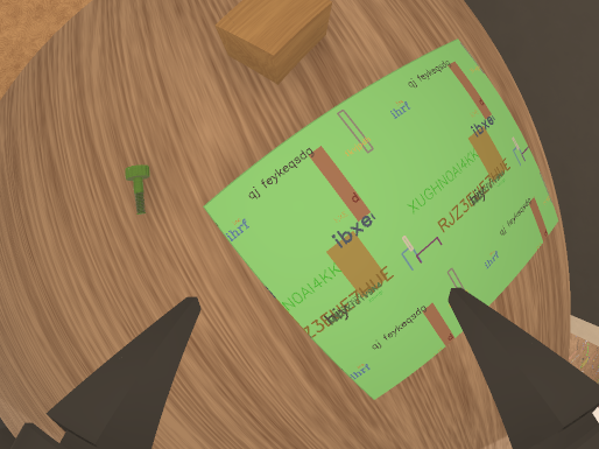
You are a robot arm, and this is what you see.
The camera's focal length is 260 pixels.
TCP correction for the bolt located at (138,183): left by 13 cm / up by 4 cm
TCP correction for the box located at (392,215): right by 4 cm / up by 2 cm
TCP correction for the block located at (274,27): left by 3 cm / up by 13 cm
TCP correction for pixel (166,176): left by 11 cm / up by 4 cm
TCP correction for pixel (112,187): left by 17 cm / up by 4 cm
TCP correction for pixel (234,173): left by 6 cm / up by 4 cm
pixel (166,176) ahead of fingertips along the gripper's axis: 9 cm
